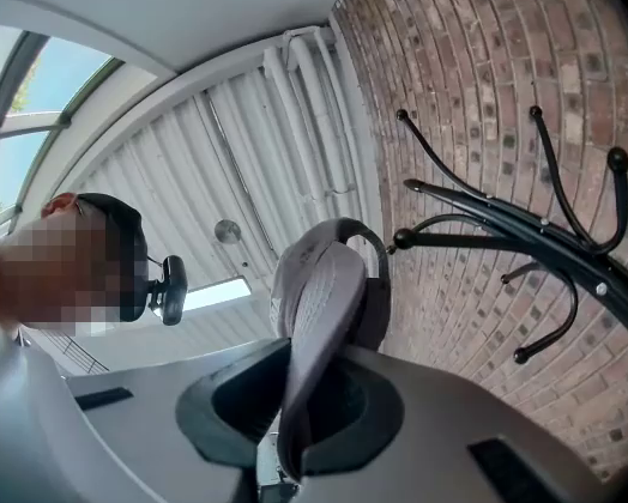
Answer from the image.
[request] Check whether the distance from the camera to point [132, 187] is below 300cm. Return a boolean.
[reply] true
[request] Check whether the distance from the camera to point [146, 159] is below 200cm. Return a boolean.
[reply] true
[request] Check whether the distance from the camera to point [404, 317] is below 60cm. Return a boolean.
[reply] false
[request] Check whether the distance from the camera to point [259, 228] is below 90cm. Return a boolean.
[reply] false
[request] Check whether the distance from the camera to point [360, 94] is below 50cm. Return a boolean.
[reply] false
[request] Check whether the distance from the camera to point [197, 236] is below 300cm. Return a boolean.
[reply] true
